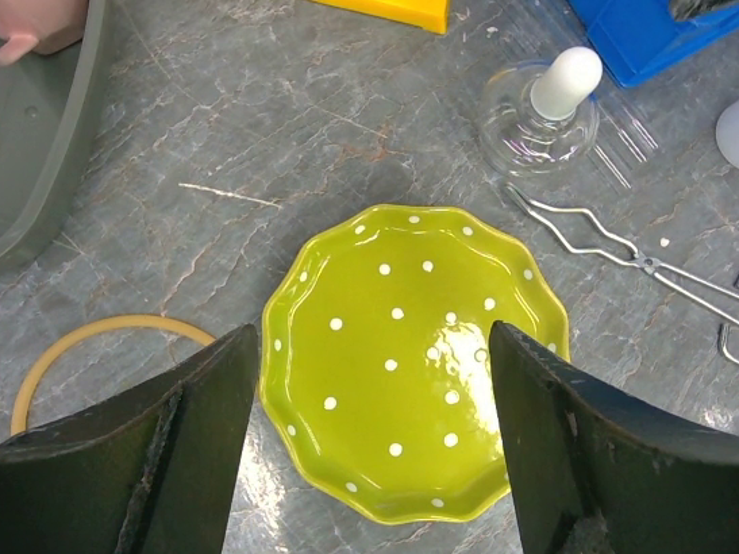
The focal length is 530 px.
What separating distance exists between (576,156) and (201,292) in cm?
25.9

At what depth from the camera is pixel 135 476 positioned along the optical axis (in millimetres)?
76

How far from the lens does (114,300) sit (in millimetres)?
335

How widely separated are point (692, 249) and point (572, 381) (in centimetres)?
34.5

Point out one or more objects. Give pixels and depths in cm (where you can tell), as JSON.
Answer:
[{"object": "yellow-green plate", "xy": [412, 351], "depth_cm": 33.7}, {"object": "thin yellow ring", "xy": [74, 351]}]

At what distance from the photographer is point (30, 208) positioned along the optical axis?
10.94 inches

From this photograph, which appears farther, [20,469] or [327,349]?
[327,349]

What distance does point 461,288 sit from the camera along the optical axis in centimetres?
34.8

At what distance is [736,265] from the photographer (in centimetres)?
38.0

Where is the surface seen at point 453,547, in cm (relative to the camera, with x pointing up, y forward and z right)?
(-16.8, 32.7, 5.2)

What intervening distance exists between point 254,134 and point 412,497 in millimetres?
257

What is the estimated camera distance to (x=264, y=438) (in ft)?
1.077

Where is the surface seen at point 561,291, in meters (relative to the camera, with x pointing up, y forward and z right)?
(-0.010, 0.363, 0.133)

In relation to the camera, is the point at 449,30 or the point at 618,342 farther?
the point at 449,30

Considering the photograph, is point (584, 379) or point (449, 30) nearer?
point (584, 379)

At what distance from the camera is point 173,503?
0.294ft

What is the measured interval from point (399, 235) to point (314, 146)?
87mm

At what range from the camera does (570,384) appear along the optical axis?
9.7cm
